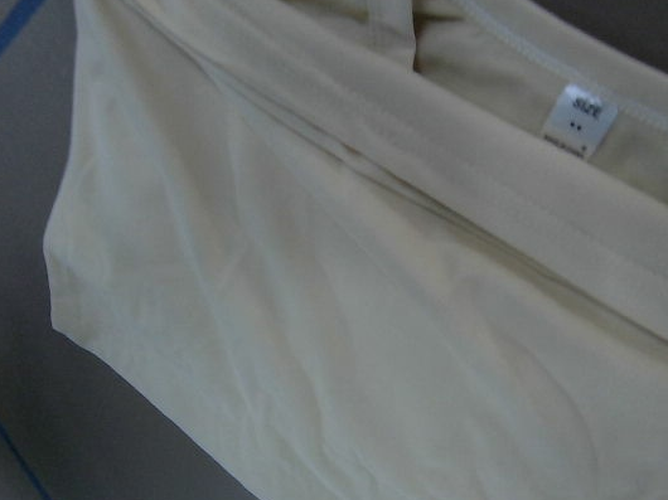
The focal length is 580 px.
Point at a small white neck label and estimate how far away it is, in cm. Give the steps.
Pixel: (581, 119)
Edges: (554, 108), (604, 134)
Apparent size = sqrt((604 - 554)^2 + (134 - 108)^2) = 56 px
Real size: about 2.0 cm
Distance = focal length * real size / apparent size = 580 * 2.0 / 56 = 20.7 cm
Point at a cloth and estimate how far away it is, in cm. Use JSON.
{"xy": [474, 349], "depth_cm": 24.3}
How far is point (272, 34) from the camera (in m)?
0.23
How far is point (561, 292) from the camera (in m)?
0.23
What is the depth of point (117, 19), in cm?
25.7
